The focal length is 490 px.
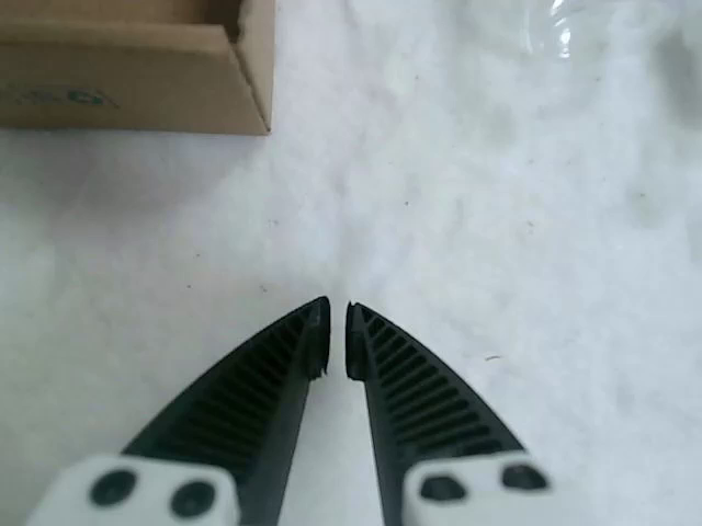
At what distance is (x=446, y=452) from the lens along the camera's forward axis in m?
0.086

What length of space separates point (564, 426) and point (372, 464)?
0.060 meters

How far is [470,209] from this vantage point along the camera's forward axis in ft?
0.511

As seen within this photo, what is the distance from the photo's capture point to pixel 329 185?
0.501 feet

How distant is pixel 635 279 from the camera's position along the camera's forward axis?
0.158 m

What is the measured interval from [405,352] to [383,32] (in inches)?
4.07

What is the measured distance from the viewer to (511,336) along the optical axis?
0.505 ft

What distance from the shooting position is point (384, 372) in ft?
0.352

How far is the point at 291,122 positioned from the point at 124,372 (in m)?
0.090

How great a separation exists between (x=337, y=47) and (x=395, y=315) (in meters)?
0.086

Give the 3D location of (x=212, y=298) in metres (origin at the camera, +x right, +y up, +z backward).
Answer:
(-0.045, -0.011, -0.148)

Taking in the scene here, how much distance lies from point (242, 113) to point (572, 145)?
0.103 m

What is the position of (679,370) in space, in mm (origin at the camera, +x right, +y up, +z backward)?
(101, -34, -157)

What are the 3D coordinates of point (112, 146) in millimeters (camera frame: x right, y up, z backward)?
(-74, 35, -149)

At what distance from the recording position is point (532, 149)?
15.9cm

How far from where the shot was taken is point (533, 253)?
0.156 meters

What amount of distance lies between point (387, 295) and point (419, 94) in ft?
0.211

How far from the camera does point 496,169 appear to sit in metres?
0.157
